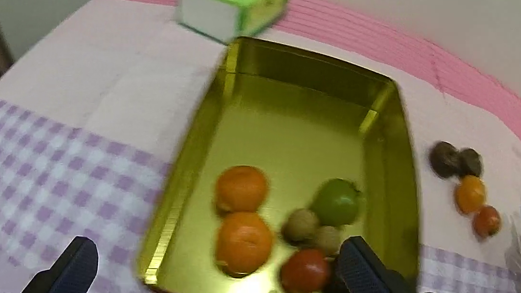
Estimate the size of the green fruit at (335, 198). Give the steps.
Physical span ~ 3.5 cm
Edges: (331, 226), (339, 178)
Span in pixels = sqrt((339 - 331)**2 + (226 - 178)**2) = 49 px
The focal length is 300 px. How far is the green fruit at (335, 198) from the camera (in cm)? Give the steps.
Distance from the camera = focal length * physical span / span in pixels = 300 * 3.5 / 49 = 21.4 cm
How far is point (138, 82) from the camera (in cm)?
29.6
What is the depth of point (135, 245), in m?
0.20
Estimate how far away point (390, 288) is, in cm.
7.0
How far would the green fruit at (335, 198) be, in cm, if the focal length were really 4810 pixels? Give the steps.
Distance from the camera = focal length * physical span / span in pixels = 4810 * 3.5 / 49 = 343.6 cm
